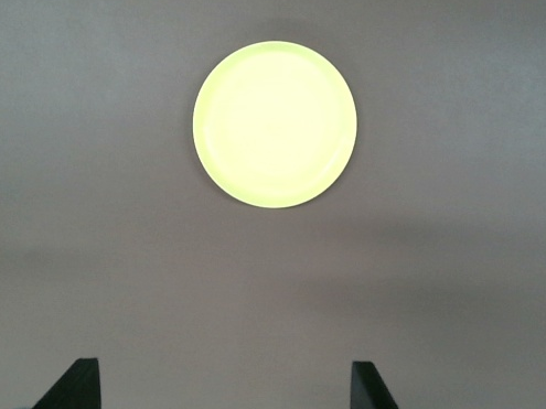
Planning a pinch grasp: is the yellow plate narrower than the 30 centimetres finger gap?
yes
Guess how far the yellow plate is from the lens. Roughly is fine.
49 centimetres
